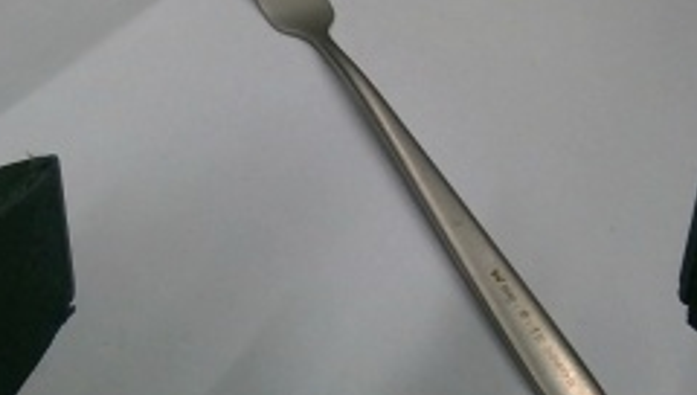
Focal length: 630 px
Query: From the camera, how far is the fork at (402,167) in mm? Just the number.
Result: 174
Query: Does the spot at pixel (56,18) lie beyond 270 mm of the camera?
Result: No
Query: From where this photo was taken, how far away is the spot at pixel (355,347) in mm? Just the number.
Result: 146
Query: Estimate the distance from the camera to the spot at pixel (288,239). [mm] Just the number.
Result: 160
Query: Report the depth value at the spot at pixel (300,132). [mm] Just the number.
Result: 180
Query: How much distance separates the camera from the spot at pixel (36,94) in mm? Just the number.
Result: 174
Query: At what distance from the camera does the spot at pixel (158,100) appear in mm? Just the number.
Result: 180
